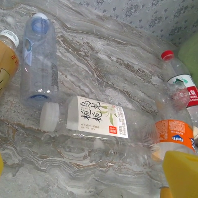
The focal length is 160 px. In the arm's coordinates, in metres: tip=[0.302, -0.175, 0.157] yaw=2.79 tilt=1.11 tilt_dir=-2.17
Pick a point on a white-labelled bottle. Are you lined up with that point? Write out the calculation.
White-labelled bottle: pixel (96, 118)
Going straight down, the gripper lands at: (30, 185)
Error right in the picture ≈ 0.067 m
Error up in the picture ≈ 0.084 m
Picture right, in the arm's axes = (cos(yaw), sin(yaw)) = (cos(2.79), sin(2.79)) = (-0.939, 0.344)
Picture up, in the arm's axes = (-sin(yaw), cos(yaw)) = (-0.344, -0.939)
Move = error right * picture right + error up * picture up = 0.067 * (-0.939, 0.344) + 0.084 * (-0.344, -0.939) = (-0.092, -0.056) m
Goal = tip + move = (0.302, -0.175) + (-0.092, -0.056) = (0.210, -0.231) m
Distance to move = sqrt((-0.092)^2 + (-0.056)^2) = 0.108 m
Lined up (within 0.02 m)? 0.108 >= 0.02, so no
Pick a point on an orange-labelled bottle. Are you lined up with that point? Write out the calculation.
Orange-labelled bottle: pixel (173, 134)
Going straight down, the gripper lands at: (30, 185)
Error right in the picture ≈ 0.213 m
Error up in the picture ≈ 0.084 m
Picture right, in the arm's axes = (cos(yaw), sin(yaw)) = (cos(2.79), sin(2.79)) = (-0.939, 0.344)
Picture up, in the arm's axes = (-sin(yaw), cos(yaw)) = (-0.344, -0.939)
Move = error right * picture right + error up * picture up = 0.213 * (-0.939, 0.344) + 0.084 * (-0.344, -0.939) = (-0.229, -0.006) m
Goal = tip + move = (0.302, -0.175) + (-0.229, -0.006) = (0.073, -0.181) m
Distance to move = sqrt((-0.229)^2 + (-0.006)^2) = 0.229 m
Lined up (within 0.02 m)? 0.229 >= 0.02, so no
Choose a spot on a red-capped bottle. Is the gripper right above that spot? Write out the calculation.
Red-capped bottle: pixel (183, 84)
Going straight down, the gripper lands at: (30, 185)
Error right in the picture ≈ 0.326 m
Error up in the picture ≈ 0.239 m
Picture right, in the arm's axes = (cos(yaw), sin(yaw)) = (cos(2.79), sin(2.79)) = (-0.939, 0.344)
Picture up, in the arm's axes = (-sin(yaw), cos(yaw)) = (-0.344, -0.939)
Move = error right * picture right + error up * picture up = 0.326 * (-0.939, 0.344) + 0.239 * (-0.344, -0.939) = (-0.388, -0.112) m
Goal = tip + move = (0.302, -0.175) + (-0.388, -0.112) = (-0.086, -0.287) m
Distance to move = sqrt((-0.388)^2 + (-0.112)^2) = 0.404 m
Lined up (within 0.02 m)? 0.404 >= 0.02, so no
